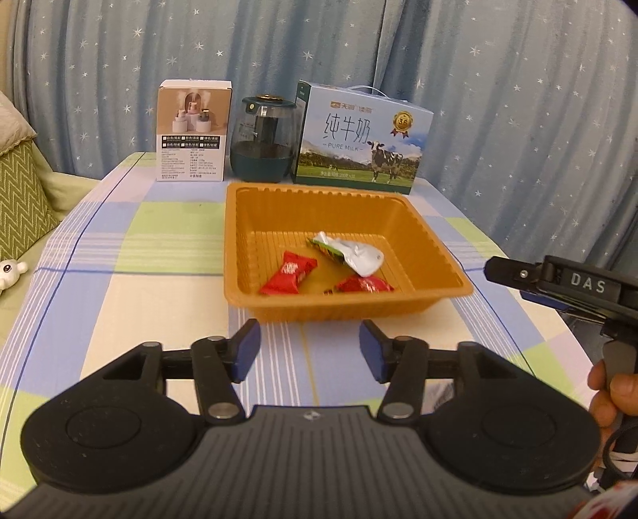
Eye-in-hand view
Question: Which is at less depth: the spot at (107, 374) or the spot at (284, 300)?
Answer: the spot at (107, 374)

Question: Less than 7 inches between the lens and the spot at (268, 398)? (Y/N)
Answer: N

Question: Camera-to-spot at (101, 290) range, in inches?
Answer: approximately 11.1 inches

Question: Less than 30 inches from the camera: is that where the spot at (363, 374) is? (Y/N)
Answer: Y

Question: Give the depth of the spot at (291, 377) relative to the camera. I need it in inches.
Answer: approximately 10.1 inches

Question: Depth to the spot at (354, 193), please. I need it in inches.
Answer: approximately 17.0 inches

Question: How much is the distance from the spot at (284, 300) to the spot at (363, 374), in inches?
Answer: approximately 4.4 inches

